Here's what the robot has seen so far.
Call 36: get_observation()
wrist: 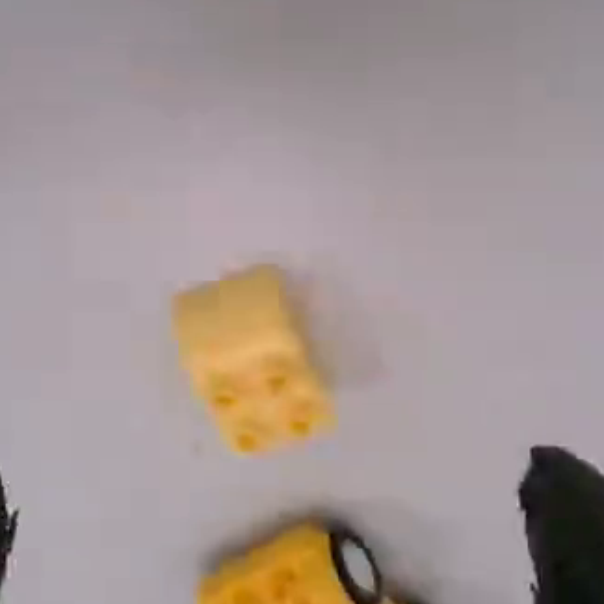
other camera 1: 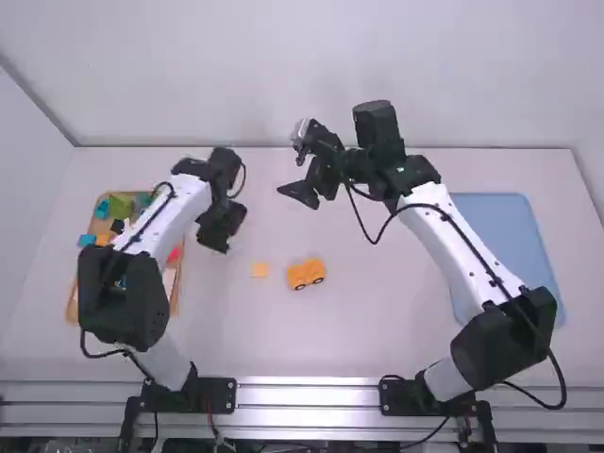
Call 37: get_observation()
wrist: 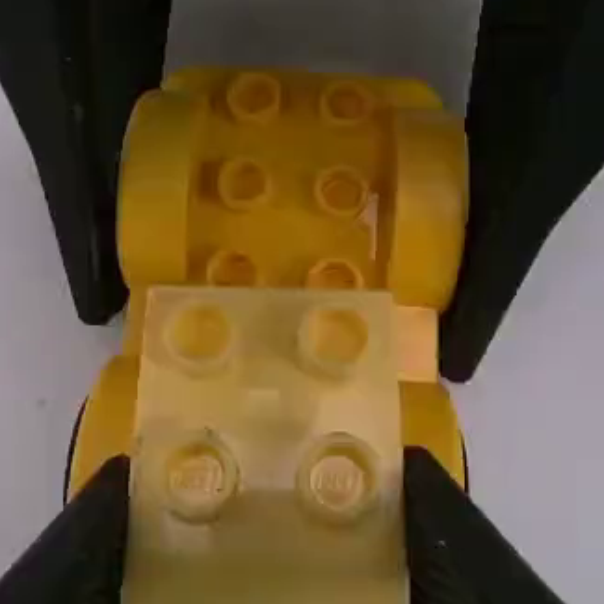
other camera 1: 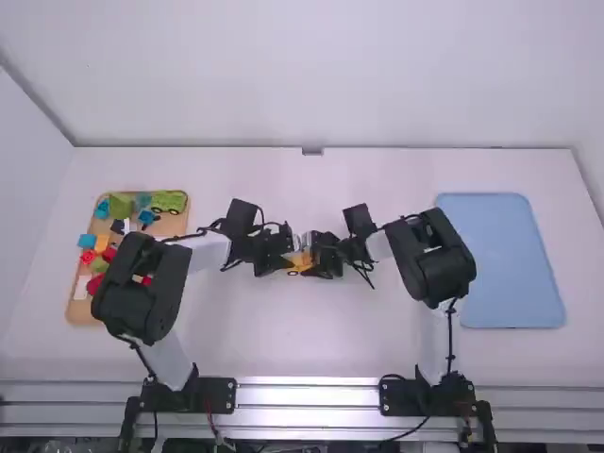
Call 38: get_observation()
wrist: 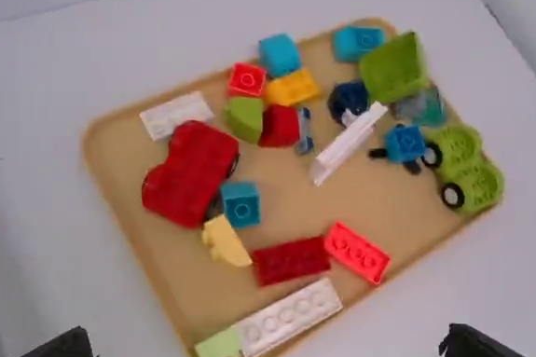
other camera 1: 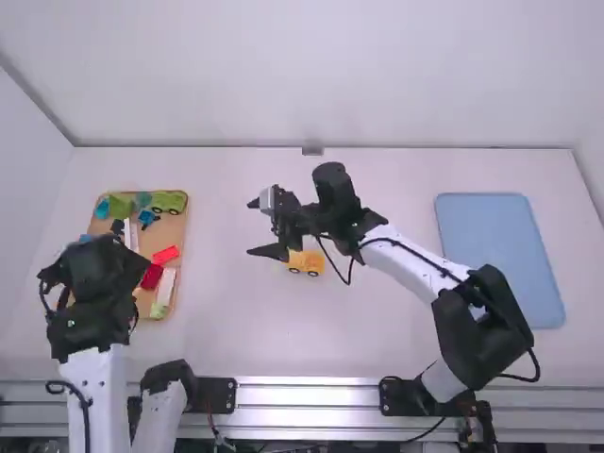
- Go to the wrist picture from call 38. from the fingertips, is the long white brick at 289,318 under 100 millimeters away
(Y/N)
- N
